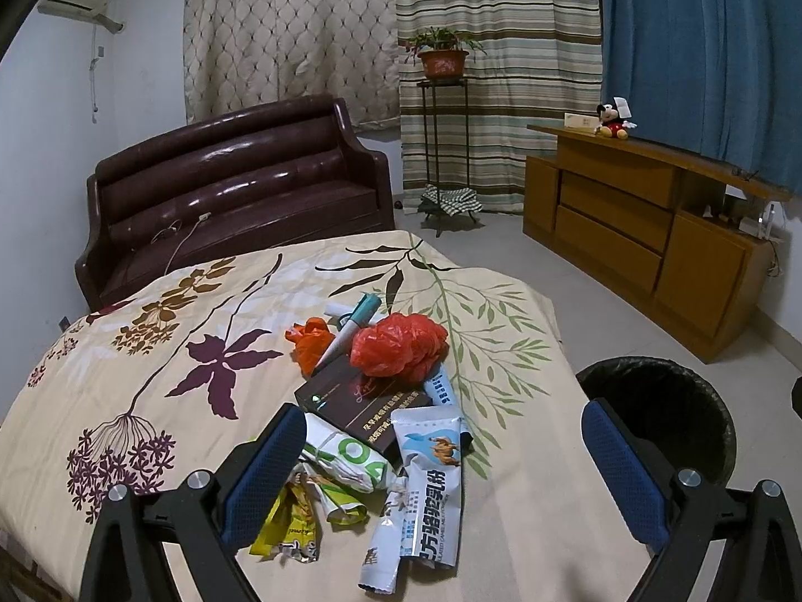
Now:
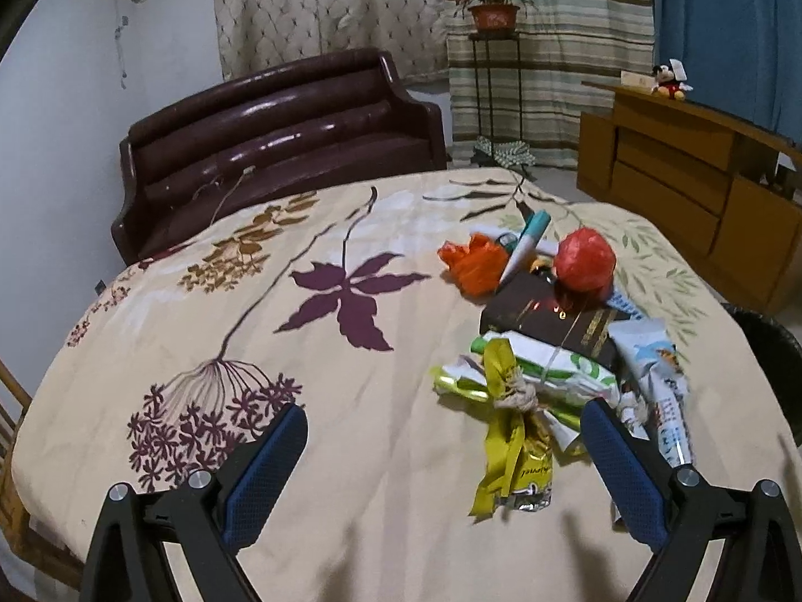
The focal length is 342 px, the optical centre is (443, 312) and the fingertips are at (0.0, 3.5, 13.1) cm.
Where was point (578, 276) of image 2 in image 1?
[369, 365]
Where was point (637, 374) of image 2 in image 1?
[403, 462]
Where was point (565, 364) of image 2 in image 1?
[332, 448]
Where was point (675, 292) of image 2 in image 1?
[513, 367]
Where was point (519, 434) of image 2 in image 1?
[281, 500]
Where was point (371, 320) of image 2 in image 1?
[229, 392]
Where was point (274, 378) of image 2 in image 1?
[159, 433]
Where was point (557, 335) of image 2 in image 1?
[345, 418]
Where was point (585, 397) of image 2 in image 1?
[344, 478]
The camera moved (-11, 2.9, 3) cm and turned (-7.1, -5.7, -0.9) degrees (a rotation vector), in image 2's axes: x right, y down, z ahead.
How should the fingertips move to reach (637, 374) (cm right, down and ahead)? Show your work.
In image 1: (403, 462)
Lens distortion: too large to triangulate
Depth by eye ≈ 16.1 cm
Right of the camera ≈ 10.5 cm
Down from the camera ≈ 3.3 cm
From the fingertips = (right, down, depth) - fingertips = (10.5, 3.3, 16.1) - (0.0, 3.5, 13.1) = (10.5, -0.2, 3.0) cm
Is that point where the fingertips would close? no
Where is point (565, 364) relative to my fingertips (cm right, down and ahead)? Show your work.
In image 1: (332, 448)
Lens distortion: too large to triangulate
Depth by eye ≈ 16.7 cm
Right of the camera ≈ 6.3 cm
Down from the camera ≈ 2.7 cm
From the fingertips = (right, down, depth) - fingertips = (6.3, 2.7, 16.7) - (0.0, 3.5, 13.1) = (6.3, -0.8, 3.6) cm
Is that point where the fingertips would close? no
